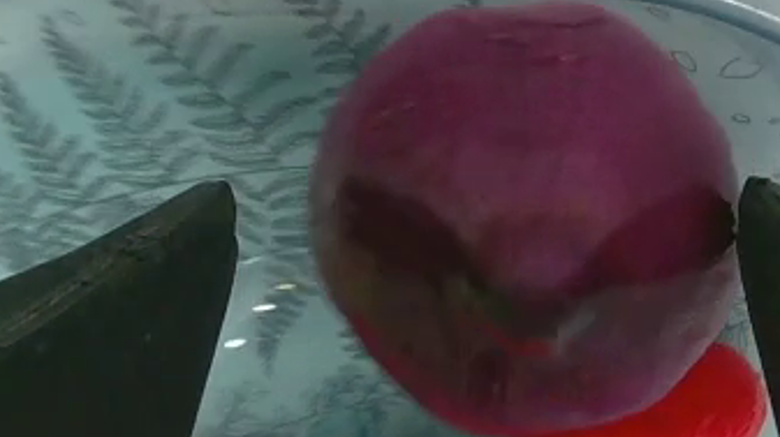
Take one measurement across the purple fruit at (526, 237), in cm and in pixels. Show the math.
True size ≈ 7.2 cm
Edge pixels: (509, 8), (542, 430)
Size in pixels = sqrt((542 - 509)^2 + (430 - 8)^2) = 423 px
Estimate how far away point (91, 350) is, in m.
0.10
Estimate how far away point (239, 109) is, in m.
0.20
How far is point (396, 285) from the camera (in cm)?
14.7
